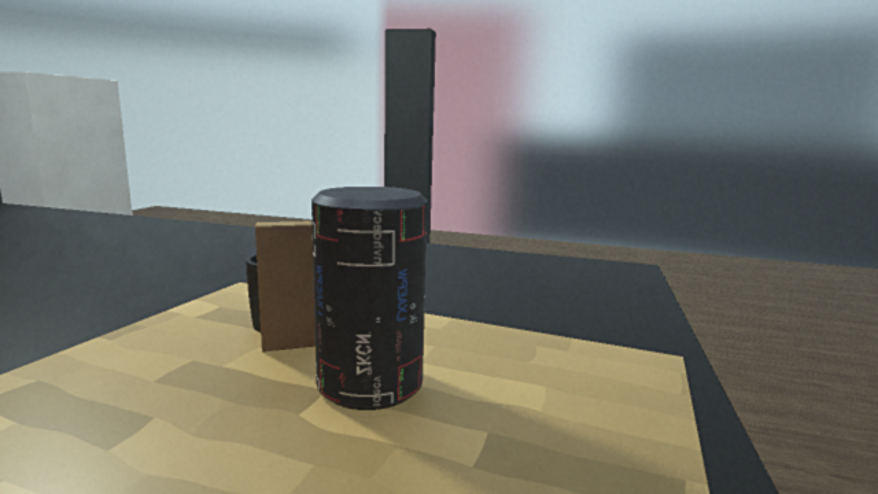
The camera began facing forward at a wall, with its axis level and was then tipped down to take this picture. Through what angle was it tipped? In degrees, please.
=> 14
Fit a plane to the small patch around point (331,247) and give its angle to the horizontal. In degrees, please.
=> 90
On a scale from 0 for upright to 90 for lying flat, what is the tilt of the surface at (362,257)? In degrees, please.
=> 0
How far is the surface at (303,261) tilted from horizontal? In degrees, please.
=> 90
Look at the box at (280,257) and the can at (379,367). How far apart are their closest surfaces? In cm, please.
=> 3.8
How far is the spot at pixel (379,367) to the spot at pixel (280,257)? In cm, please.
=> 11.7
